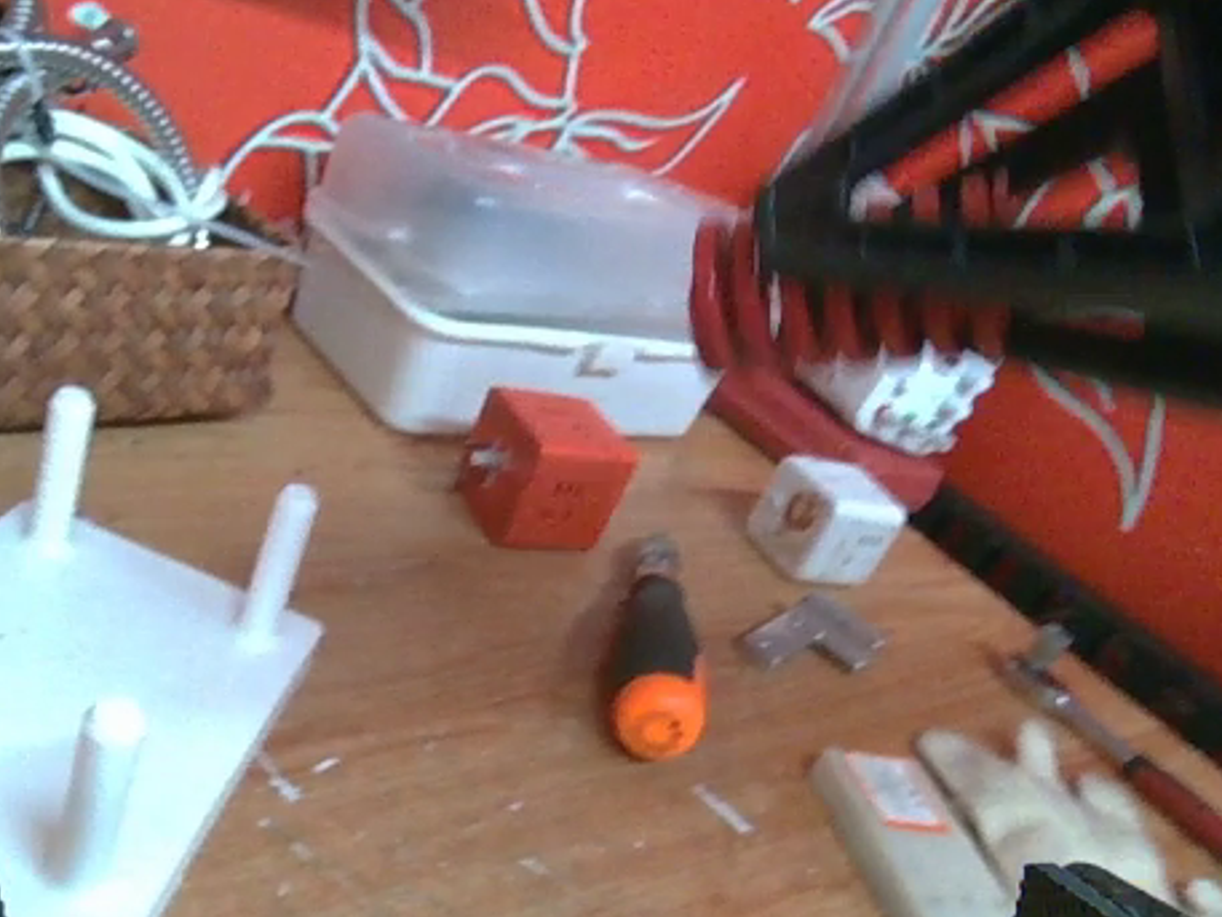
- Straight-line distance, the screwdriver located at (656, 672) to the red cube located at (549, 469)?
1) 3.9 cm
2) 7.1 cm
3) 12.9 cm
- 3
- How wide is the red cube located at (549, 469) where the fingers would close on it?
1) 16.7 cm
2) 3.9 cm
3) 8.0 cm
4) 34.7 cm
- 3
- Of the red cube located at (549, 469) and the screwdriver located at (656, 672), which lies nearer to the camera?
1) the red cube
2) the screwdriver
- 2
